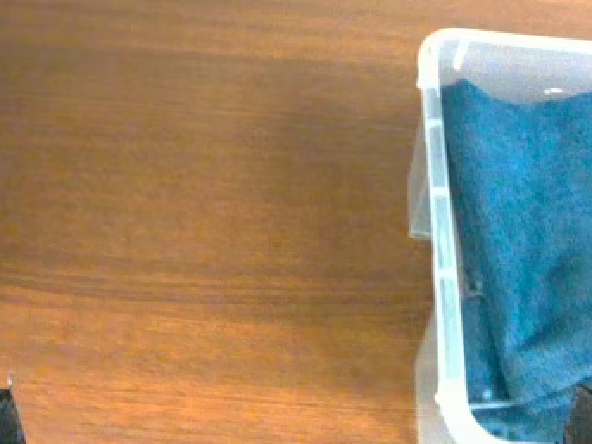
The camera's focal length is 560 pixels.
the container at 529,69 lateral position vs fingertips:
Right by 161 millimetres
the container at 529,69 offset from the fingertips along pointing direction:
325 millimetres
